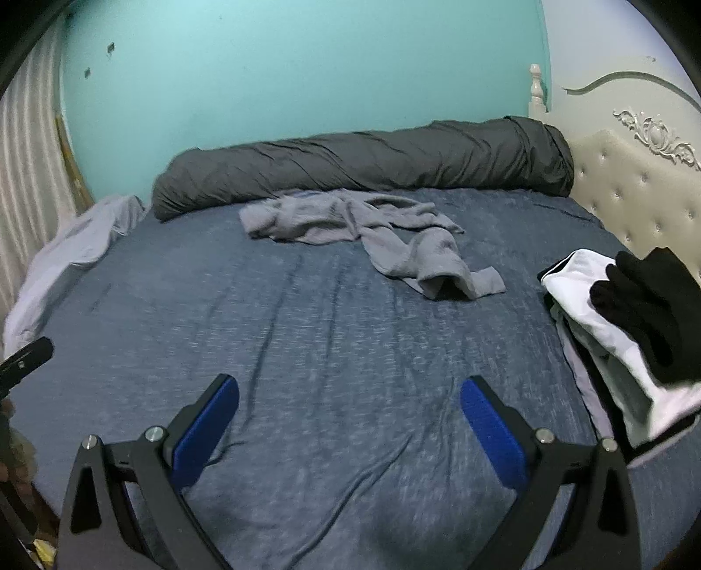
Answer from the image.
In this image, the depth of the spot at column 263, row 223 is roughly 670 millimeters.
When the spot at column 458, row 450 and the spot at column 314, row 222 are compared by camera distance, the farther is the spot at column 314, row 222.
Measured from the camera, the farther of the spot at column 403, row 456 and the spot at column 500, row 170 is the spot at column 500, row 170.
Of the spot at column 292, row 397 and the spot at column 290, row 229, the camera is farther from the spot at column 290, row 229.
The distance separating the spot at column 263, row 223 and the spot at column 314, row 222 is roughly 139 millimeters.
